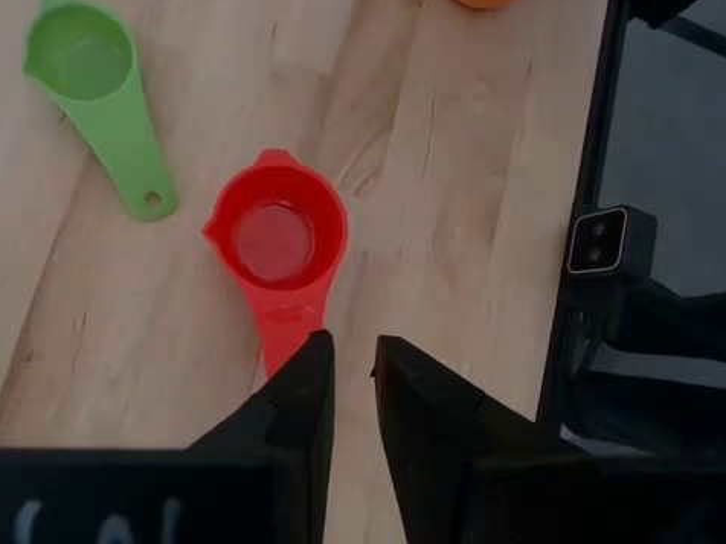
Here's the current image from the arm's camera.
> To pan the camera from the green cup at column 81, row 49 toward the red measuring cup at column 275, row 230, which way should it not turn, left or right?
left
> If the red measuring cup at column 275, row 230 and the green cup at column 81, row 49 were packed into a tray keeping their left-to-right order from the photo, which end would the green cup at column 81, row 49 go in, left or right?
left
